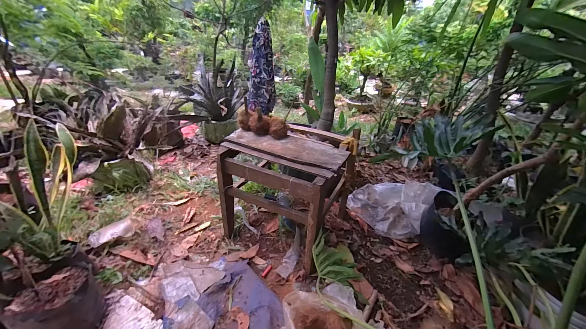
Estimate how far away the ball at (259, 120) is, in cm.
100.7
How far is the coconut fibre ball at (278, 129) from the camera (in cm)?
98.3
